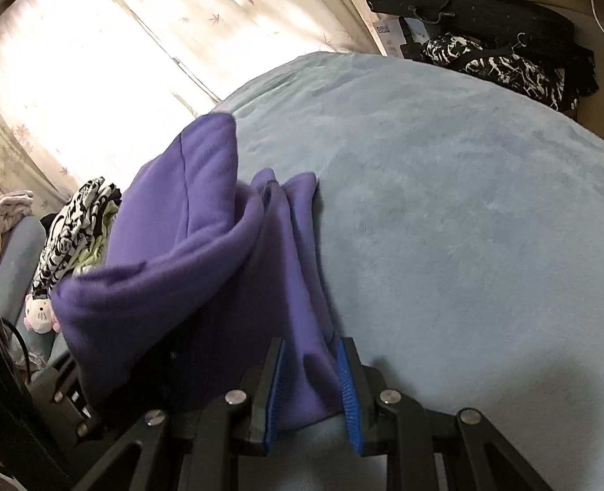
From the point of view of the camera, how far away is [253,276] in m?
0.172

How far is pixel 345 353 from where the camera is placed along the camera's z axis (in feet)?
0.332

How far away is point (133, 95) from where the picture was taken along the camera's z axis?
1.032 metres

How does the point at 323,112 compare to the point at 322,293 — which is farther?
the point at 323,112

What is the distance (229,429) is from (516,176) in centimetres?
24.6

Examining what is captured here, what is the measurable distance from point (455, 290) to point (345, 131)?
276mm

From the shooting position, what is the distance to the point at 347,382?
85 mm

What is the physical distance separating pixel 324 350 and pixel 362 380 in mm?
63

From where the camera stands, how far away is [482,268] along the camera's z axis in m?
0.137

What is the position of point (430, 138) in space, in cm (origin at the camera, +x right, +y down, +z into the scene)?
(13.4, -11.7, 24.8)

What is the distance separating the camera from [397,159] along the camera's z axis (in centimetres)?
25.2

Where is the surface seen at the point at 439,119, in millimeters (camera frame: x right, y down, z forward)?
(157, -152, 263)

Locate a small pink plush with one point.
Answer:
(39, 316)

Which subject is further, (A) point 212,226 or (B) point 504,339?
(A) point 212,226

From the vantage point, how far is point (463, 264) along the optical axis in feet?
0.481

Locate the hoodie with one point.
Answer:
(187, 254)

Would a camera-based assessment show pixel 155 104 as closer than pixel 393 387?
No

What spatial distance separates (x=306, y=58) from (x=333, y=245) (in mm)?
1004

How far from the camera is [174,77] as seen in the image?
1.033m
